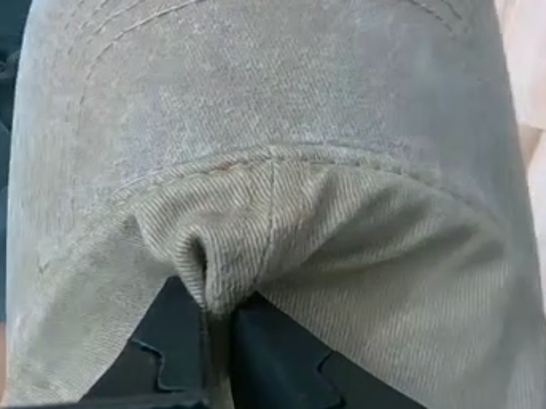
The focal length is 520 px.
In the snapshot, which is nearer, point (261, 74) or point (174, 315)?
point (174, 315)

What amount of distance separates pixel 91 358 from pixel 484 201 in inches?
3.62

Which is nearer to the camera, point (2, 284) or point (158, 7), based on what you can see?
point (158, 7)

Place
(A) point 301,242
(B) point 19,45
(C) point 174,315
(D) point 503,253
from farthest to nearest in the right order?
1. (B) point 19,45
2. (D) point 503,253
3. (A) point 301,242
4. (C) point 174,315

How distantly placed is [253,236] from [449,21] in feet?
0.245

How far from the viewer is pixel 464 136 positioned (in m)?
0.125

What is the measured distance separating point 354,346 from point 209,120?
0.183 feet

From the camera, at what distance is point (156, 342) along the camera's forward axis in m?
0.073

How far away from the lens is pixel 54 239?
0.357ft

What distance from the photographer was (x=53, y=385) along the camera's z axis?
0.345ft

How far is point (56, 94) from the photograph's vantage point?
120mm

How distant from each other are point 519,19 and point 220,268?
0.277m

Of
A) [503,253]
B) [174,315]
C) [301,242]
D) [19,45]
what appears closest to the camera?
[174,315]

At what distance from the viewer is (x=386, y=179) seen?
0.104 m

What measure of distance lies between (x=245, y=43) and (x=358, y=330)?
65mm

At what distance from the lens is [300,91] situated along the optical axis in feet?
0.353

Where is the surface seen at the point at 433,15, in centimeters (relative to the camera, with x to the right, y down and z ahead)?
(3.6, -4.4, 12.7)

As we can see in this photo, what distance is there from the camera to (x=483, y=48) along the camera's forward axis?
0.456 feet

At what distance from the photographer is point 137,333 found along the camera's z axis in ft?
0.246

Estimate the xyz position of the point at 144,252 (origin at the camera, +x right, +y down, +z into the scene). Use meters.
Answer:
(-0.026, 0.009, 0.100)

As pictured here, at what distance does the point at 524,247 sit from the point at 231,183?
0.251ft

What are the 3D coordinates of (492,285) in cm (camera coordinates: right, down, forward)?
(4.7, 1.8, 12.1)
